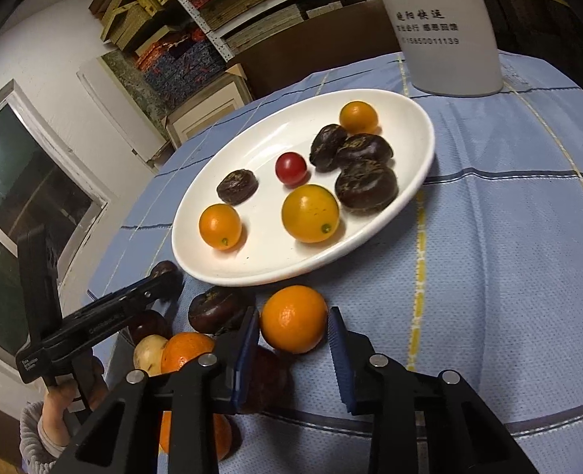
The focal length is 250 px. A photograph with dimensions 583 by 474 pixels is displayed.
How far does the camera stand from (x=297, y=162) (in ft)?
0.671

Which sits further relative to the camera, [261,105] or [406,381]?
[261,105]

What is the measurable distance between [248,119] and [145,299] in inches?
16.81

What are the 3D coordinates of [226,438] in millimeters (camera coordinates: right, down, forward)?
(-37, 112, 100)

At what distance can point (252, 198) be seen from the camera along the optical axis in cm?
24.4

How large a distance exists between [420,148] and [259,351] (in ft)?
0.534

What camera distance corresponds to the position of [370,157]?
0.541 feet

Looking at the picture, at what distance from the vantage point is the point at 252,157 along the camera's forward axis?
0.299 meters

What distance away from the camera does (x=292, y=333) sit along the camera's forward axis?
0.110m

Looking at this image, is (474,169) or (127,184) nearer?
(474,169)

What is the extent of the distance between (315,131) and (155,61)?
4.994 ft

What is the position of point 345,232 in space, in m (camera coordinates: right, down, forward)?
(0.035, -0.003, 0.157)

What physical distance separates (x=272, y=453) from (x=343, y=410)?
49 mm

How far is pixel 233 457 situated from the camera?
0.333 ft

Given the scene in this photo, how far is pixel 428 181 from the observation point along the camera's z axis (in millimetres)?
161

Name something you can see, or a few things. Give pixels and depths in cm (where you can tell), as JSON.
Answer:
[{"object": "small orange", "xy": [292, 325], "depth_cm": 11.1}, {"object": "white oval plate", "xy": [213, 271]}, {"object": "white thermos jug", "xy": [449, 38]}, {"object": "red cherry tomato", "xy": [291, 169], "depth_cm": 20.4}]

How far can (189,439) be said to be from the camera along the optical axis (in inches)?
1.56
